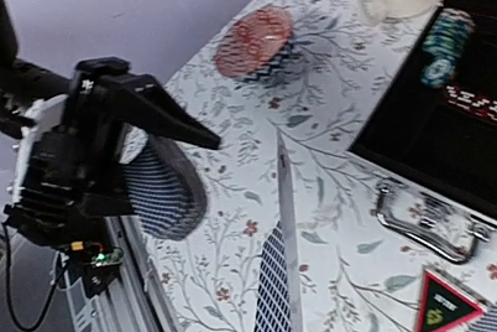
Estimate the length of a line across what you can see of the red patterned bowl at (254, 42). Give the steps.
Actual size ≈ 11.5 cm
Edges: (225, 76), (285, 10)
Size in the image = √((285 − 225)² + (76 − 10)²) = 89 px
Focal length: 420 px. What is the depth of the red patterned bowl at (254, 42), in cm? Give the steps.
Distance = focal length × actual size / size in the image = 420 × 11.5 / 89 = 54.3 cm
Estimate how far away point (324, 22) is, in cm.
56.1
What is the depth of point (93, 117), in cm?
23.8
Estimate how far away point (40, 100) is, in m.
0.200
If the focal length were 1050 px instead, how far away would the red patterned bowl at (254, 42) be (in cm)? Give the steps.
Distance = focal length × actual size / size in the image = 1050 × 11.5 / 89 = 135.7 cm
